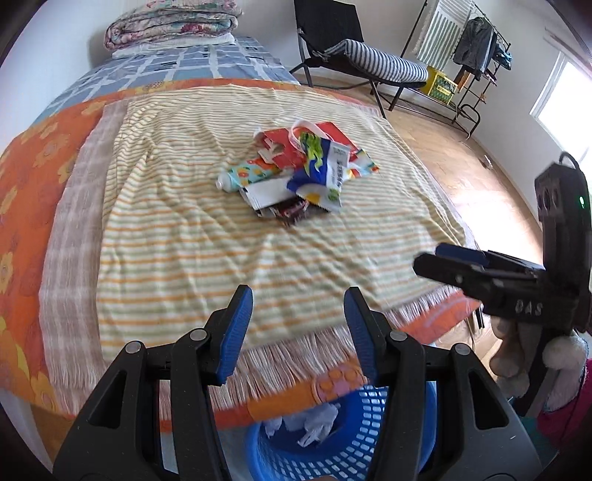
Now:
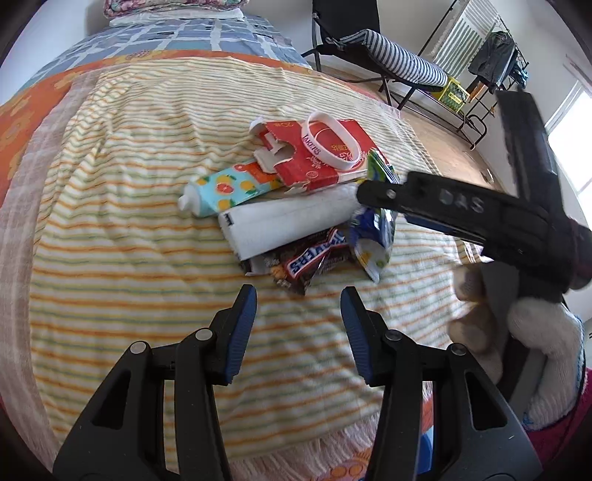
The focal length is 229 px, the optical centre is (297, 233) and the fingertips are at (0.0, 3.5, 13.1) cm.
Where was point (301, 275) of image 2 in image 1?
[293, 215]
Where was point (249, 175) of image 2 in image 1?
[257, 165]
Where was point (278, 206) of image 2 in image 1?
[277, 181]
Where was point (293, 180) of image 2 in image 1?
[284, 165]
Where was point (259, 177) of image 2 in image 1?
[263, 166]
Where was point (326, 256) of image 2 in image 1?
[308, 205]
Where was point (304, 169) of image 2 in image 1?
[292, 158]
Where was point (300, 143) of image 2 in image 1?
[288, 142]
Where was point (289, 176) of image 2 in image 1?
[282, 164]
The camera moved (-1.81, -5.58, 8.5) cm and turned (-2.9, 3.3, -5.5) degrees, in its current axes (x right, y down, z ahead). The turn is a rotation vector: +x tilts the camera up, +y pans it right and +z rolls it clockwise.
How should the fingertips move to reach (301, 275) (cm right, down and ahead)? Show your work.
In image 1: (293, 215)
Lens distortion: small
Corrected for the turn = (293, 215) rotated by (2.9, -3.3, 5.5) degrees = (282, 202)
Disparity in y = 202 - 275 = -73 px
Pixels from centre = 202 - 233 = -31 px
Depth = (focal length * move down - pixels from centre * move ahead) / disparity = (229 * (-5.58) - (-31) * 8.5) / (-73) = (-1277.82 - (-263.5)) / (-73) = -1014.32 / (-73) = 13.9 cm
Right of the camera = (x - centre x) * depth / focal length = (301 - 297) * 13.9 / 229 = 0.2 cm
Down from the camera = (y - centre y) * depth / focal length = (275 - 233) * 13.9 / 229 = 2.5 cm
Offset = (right, down, depth) - fingertips = (0.2, 2.5, 13.9) - (0.0, 3.5, 13.1) = (0.2, -1.0, 0.8) cm
Would closing now pinch that exact spot? maybe
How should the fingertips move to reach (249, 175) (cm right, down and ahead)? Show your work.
In image 1: (257, 165)
Lens distortion: too large to triangulate
Estimated depth ~ 17.1 cm
Right of the camera ~ -3.7 cm
Down from the camera ~ -4.5 cm
Offset = (right, down, depth) - fingertips = (-3.7, -4.5, 17.1) - (0.0, 3.5, 13.1) = (-3.7, -8.0, 4.0) cm
Would closing now pinch that exact spot? no
